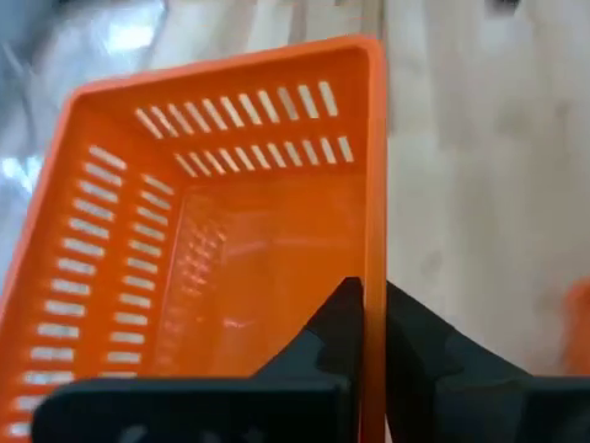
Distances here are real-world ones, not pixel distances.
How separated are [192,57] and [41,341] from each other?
1.119ft

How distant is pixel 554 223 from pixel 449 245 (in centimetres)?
6.6

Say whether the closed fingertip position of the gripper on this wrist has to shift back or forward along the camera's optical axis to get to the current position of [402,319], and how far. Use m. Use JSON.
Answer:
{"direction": "back", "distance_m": 0.031}

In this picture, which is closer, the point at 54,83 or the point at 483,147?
the point at 483,147

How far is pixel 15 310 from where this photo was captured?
128mm

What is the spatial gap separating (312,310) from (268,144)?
0.064 metres

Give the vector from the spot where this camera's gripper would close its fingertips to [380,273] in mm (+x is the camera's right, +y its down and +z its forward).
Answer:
(-1, -8, -20)

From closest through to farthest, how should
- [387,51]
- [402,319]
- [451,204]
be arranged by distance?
[402,319]
[451,204]
[387,51]

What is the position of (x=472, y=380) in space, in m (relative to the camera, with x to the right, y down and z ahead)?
(0.025, 0.023, 0.054)

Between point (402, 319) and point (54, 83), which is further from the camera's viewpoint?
point (54, 83)

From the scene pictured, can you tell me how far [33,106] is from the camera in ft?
1.401

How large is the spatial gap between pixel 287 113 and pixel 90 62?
40.0 centimetres

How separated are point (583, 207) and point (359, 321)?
0.749 ft

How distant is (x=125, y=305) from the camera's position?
0.155m

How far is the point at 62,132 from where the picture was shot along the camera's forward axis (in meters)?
0.142

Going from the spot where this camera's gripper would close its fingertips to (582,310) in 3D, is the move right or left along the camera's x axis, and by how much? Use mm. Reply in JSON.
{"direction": "right", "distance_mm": 133}

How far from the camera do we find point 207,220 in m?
0.172

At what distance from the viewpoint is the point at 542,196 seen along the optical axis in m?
0.241

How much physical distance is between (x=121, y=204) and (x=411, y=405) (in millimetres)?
130

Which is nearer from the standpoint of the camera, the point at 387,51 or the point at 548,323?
the point at 548,323

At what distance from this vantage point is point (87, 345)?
0.473 ft

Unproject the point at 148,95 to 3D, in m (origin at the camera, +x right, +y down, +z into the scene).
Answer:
(-0.050, -0.043, 0.141)

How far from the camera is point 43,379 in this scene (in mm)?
133

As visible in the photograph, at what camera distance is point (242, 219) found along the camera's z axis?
0.167 meters

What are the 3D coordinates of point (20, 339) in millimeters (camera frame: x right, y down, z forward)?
(-84, 36, 129)

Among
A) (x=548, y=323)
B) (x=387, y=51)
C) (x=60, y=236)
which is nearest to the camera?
(x=60, y=236)

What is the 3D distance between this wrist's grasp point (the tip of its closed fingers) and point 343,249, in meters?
0.041
